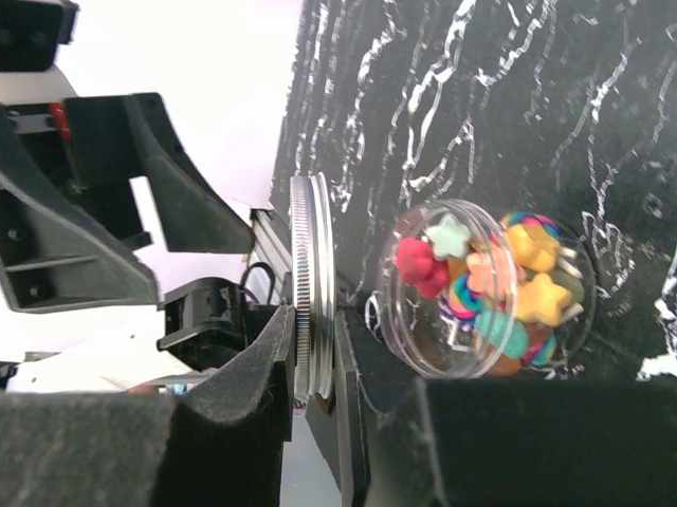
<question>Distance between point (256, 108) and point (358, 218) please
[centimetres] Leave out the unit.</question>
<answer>35</answer>
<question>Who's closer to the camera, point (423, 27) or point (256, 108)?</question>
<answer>point (423, 27)</answer>
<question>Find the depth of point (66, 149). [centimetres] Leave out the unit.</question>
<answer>25</answer>
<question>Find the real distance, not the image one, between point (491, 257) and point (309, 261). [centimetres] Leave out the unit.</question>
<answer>10</answer>
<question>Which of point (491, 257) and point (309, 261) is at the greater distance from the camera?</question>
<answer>point (491, 257)</answer>
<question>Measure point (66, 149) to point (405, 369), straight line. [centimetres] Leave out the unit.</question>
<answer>24</answer>
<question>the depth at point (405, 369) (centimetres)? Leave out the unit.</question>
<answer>9</answer>
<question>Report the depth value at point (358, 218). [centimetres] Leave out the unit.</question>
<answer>42</answer>
